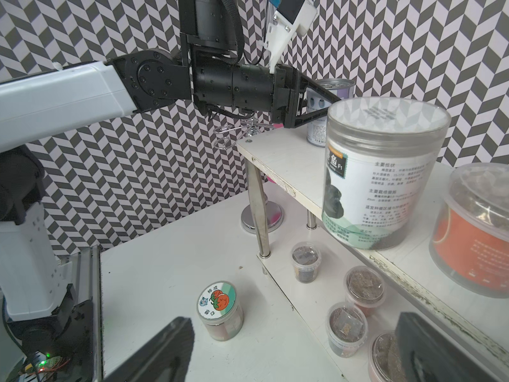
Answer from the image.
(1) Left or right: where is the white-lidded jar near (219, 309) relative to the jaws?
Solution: That's left.
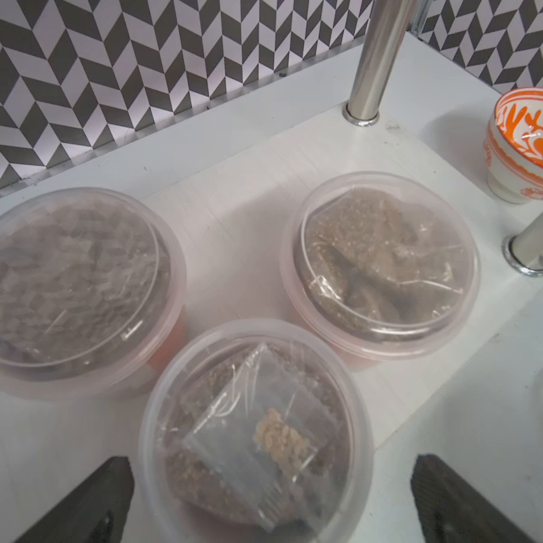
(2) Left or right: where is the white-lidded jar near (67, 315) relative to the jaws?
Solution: That's left.
